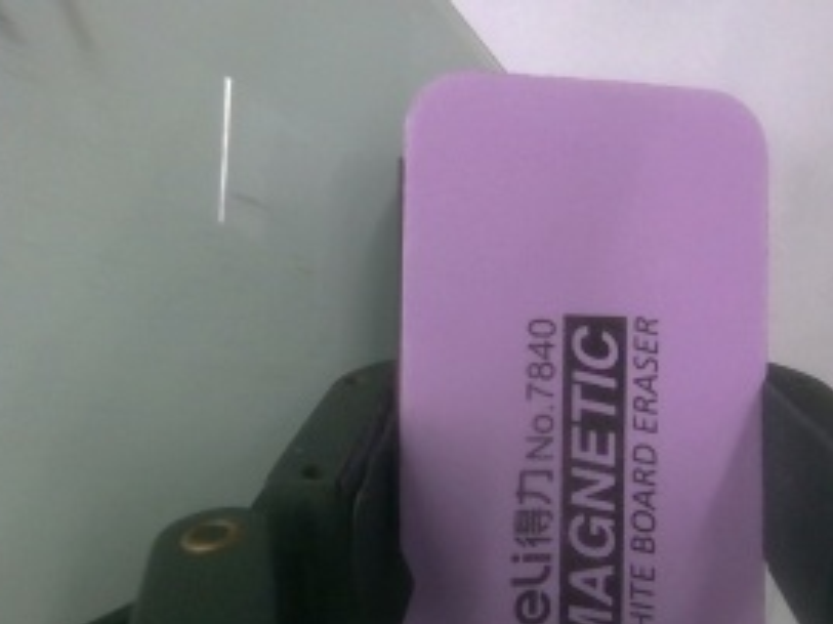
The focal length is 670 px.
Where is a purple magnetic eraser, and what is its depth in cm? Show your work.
Location: (582, 355)
Opposite edges: (399, 405), (756, 407)
Apparent span = √((756 - 399)² + (407 - 405)²) = 357 px
True span ≈ 4.5 cm
Distance from the camera = focal length · true span / apparent span = 670 · 4.5 / 357 = 8.4 cm
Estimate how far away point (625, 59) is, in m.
0.353
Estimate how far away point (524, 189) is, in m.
0.085
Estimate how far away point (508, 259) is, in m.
0.084
